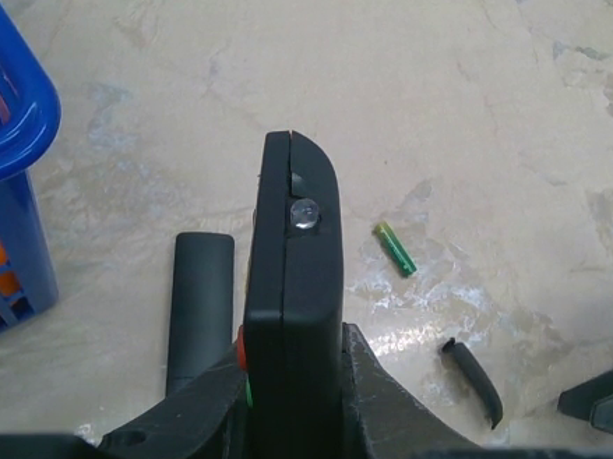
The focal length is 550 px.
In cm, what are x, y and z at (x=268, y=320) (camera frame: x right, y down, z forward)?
(-0.5, 1.2, 7.1)

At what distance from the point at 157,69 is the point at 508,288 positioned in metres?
0.31

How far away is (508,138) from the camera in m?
0.47

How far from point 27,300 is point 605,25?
592 mm

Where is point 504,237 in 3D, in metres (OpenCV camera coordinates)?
(0.157, 0.007, 0.421)

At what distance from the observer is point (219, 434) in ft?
0.25

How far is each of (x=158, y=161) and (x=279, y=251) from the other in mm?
331

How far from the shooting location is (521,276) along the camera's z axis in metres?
0.41

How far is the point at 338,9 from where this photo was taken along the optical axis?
0.49m

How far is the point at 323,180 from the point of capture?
9.1 cm

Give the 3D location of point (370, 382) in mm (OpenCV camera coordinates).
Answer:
(12, 28, 97)

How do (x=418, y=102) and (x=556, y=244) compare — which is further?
(x=418, y=102)

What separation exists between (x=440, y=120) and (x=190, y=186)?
0.22 meters

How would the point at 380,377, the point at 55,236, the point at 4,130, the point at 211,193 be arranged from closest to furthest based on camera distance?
the point at 380,377 < the point at 4,130 < the point at 55,236 < the point at 211,193

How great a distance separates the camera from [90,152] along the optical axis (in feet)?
1.25

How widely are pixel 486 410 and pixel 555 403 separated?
56 mm

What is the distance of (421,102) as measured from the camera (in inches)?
18.17

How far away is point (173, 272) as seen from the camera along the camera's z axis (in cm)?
35.7

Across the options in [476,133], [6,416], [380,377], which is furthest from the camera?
[476,133]

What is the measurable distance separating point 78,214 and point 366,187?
20.2 cm

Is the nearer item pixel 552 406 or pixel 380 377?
pixel 380 377

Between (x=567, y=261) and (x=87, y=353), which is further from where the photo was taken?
(x=567, y=261)

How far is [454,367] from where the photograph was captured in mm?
368
